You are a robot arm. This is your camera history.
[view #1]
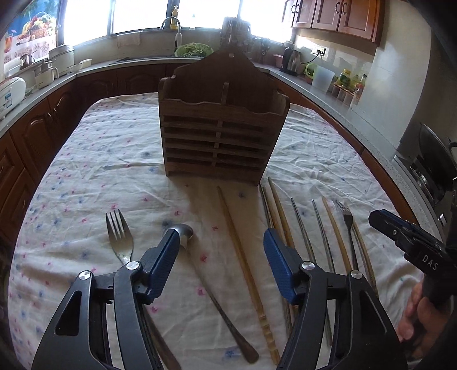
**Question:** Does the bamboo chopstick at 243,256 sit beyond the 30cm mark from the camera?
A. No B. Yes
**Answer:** A.

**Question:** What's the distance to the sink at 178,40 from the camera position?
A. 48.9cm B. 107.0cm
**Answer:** B.

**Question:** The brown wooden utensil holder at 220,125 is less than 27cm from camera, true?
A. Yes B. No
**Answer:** A.

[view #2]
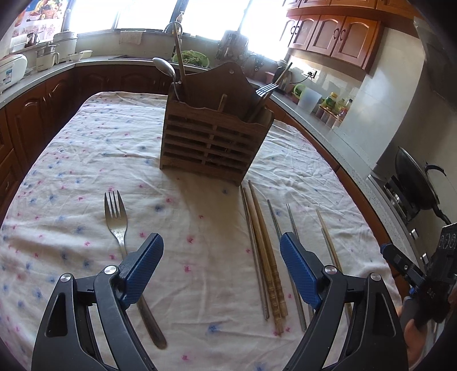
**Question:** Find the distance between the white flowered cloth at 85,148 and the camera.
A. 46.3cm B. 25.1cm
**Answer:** B.

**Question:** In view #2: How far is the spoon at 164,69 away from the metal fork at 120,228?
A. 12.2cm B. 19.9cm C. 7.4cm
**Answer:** B.

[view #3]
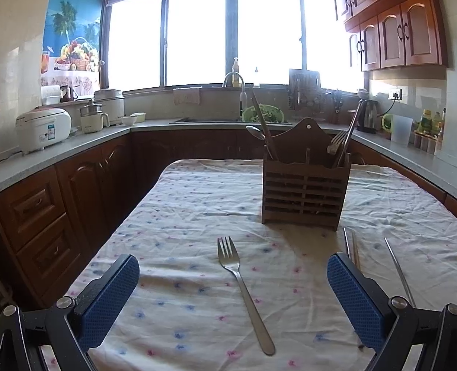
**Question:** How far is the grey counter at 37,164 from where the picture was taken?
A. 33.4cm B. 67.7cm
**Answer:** B.

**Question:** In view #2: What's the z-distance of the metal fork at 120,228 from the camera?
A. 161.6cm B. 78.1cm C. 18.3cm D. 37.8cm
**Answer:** C.

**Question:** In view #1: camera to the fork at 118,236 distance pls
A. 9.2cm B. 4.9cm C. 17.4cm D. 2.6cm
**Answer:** C.

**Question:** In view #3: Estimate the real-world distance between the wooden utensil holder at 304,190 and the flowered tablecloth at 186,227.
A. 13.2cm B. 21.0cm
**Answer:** B.

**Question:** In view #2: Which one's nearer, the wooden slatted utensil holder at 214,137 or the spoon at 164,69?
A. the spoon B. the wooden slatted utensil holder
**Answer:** A.

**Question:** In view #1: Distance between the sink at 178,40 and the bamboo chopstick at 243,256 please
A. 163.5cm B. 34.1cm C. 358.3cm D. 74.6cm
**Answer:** A.

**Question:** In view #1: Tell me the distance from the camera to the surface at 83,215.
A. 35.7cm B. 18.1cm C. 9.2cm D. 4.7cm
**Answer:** B.

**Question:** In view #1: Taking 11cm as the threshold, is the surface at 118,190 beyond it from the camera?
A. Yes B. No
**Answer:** A.

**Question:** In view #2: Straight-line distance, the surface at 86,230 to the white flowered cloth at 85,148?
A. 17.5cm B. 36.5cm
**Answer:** A.

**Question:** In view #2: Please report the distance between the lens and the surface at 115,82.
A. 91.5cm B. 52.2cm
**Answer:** A.

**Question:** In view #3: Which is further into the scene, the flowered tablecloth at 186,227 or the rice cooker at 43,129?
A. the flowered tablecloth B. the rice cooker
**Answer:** B.

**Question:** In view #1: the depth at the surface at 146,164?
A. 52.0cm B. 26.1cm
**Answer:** B.

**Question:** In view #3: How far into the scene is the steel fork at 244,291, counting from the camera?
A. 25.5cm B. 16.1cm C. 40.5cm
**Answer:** A.

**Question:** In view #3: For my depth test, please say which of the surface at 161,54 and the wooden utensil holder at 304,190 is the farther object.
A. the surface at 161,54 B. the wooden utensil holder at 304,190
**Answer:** A.

